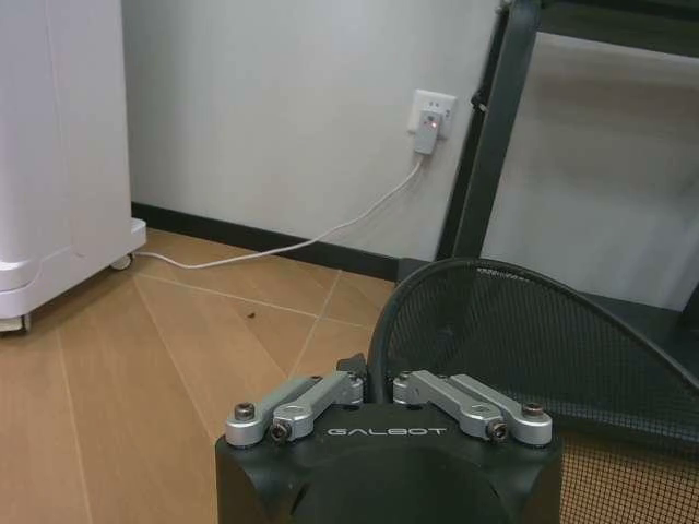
Query: How far back is the spot at pixel (281, 242) relative to the spot at pixel (205, 371), as seen by the camera in metres? Answer in JSON.
Result: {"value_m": 0.396}
Query: Which has the larger depth value, the spot at pixel (566, 117) or the spot at pixel (134, 164)? Answer in JSON.
Result: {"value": "spot at pixel (134, 164)"}
Query: At what distance from the camera does the spot at pixel (82, 330) appear in metres? Answer in JSON.
Result: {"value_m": 0.691}
Query: Estimate the real-world distance between the spot at pixel (566, 117) and the spot at pixel (134, 164). Use metres. Answer in JSON.
Result: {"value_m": 0.985}
